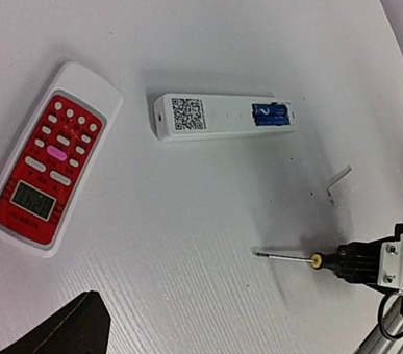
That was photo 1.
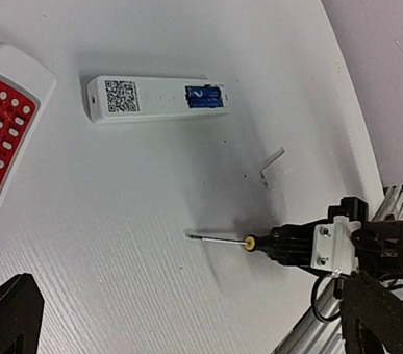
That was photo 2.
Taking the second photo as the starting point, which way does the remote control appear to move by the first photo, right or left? right
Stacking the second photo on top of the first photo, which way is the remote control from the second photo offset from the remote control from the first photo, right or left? left
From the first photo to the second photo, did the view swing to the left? no
